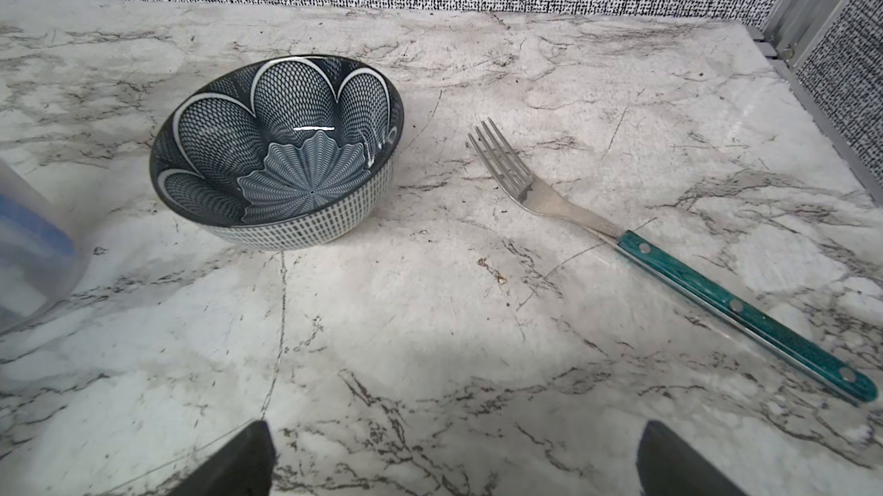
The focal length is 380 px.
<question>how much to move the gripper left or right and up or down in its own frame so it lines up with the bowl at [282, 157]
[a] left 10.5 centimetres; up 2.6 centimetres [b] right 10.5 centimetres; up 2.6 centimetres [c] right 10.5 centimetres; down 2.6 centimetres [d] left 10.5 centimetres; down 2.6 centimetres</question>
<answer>[a]</answer>
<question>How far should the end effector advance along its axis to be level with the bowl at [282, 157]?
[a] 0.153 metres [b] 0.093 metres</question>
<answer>[a]</answer>
